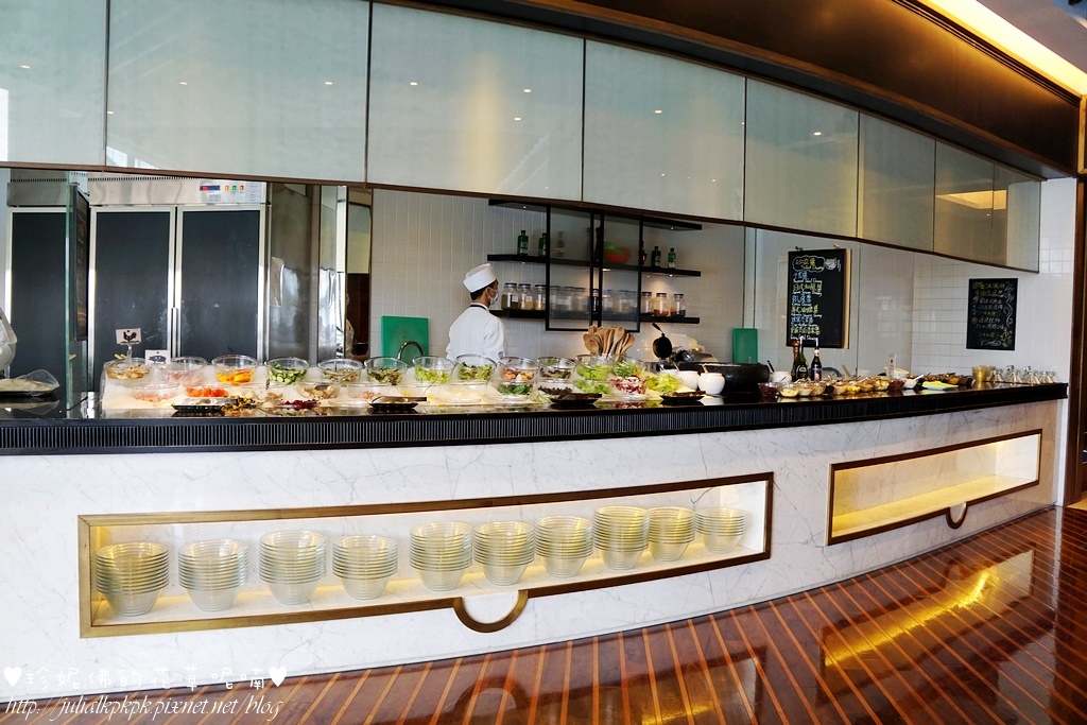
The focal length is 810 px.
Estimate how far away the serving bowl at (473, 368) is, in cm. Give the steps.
Edges: (455, 363), (497, 363)
Actual span ≈ 19.4 cm
Apparent span = 497 - 455 = 42 px
Distance = focal length · actual span / apparent span = 810 · 19.4 / 42 = 374.1 cm
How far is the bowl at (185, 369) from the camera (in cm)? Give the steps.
Edges: (163, 372), (204, 371)
Actual span ≈ 17.8 cm
Apparent span = √((204 - 163)² + (372 - 371)²) = 41 px
Distance = focal length · actual span / apparent span = 810 · 17.8 / 41 = 351.7 cm
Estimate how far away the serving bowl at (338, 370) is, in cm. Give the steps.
Edges: (318, 366), (362, 371)
Actual span ≈ 18.7 cm
Apparent span = √((362 - 318)² + (371 - 366)²) = 44 px
Distance = focal length · actual span / apparent span = 810 · 18.7 / 44 = 344.2 cm
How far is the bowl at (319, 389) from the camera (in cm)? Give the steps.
Edges: (298, 391), (340, 389)
Actual span ≈ 16.3 cm
Apparent span = √((340 - 298)² + (391 - 389)²) = 42 px
Distance = focal length · actual span / apparent span = 810 · 16.3 / 42 = 314.4 cm
